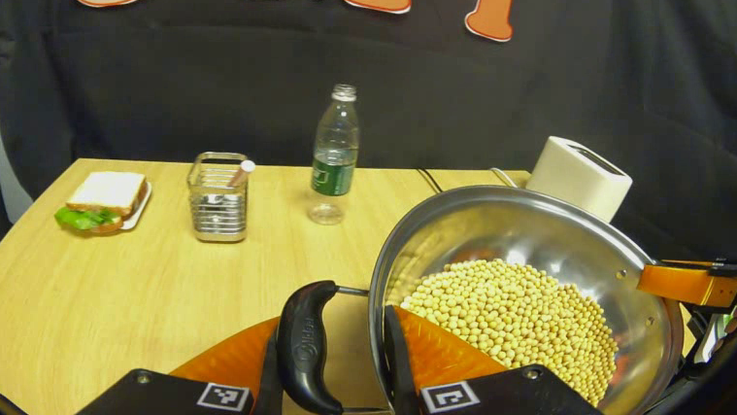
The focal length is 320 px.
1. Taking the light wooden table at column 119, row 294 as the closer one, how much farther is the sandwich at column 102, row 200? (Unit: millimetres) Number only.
53
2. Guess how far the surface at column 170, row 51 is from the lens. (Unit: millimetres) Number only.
460
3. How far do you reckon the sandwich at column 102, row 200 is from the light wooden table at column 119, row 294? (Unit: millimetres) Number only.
160
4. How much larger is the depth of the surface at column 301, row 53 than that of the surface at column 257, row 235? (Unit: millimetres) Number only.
137
